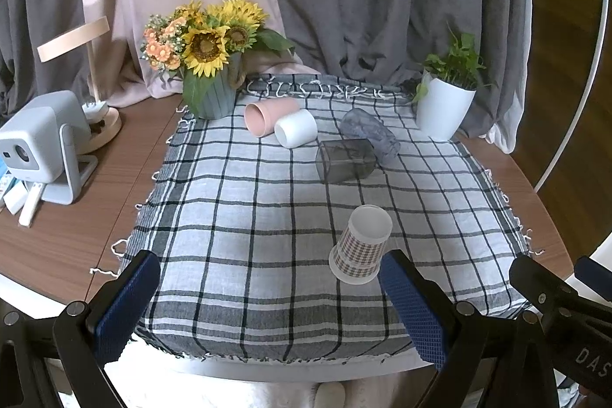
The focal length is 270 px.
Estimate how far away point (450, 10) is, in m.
0.450
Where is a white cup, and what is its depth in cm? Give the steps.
Position in the image: (295, 130)
Edge pixels: (289, 113), (302, 144)
Span in the image = sqrt((302 - 289)^2 + (144 - 113)^2) = 34 px
Actual span: about 6.4 cm
Depth = focal length * actual span / span in the image = 270 * 6.4 / 34 = 50.8 cm
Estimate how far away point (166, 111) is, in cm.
66.6
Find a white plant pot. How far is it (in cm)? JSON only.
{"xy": [442, 110], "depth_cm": 51.4}
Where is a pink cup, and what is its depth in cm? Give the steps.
Position in the image: (262, 116)
Edge pixels: (245, 123), (299, 109)
Span in the image = sqrt((299 - 245)^2 + (123 - 109)^2) = 56 px
Actual span: about 12.0 cm
Depth = focal length * actual span / span in the image = 270 * 12.0 / 56 = 57.9 cm
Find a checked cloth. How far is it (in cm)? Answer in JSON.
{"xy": [242, 223], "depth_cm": 40.2}
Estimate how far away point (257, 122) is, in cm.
55.7
